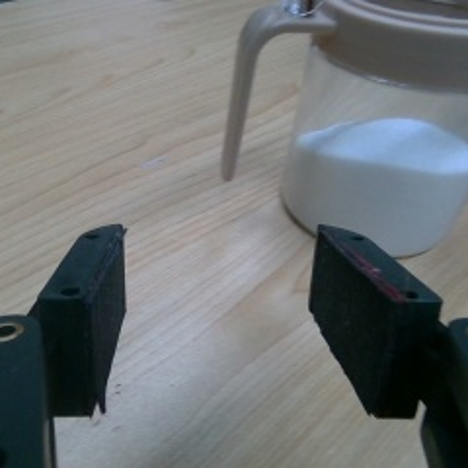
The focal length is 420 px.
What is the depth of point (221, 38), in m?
0.373
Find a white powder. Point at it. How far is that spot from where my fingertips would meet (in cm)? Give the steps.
Where the fingertips would meet: at (218, 258), depth ≈ 11.2 cm
White powder: at (381, 174), depth ≈ 15.7 cm
Forward = object depth - fingertip depth = 15.7 - 11.2 = 4.5 cm
Right of the fingertips ≈ 6.5 cm
Down from the fingertips ≈ -2.9 cm
Straight-line distance = sqrt(forward^2 + right^2 + down^2) = sqrt(4.5^2 + 6.5^2 + (-2.9)^2) = 8.4 cm
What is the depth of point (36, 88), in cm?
29.8
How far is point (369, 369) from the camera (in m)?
0.077
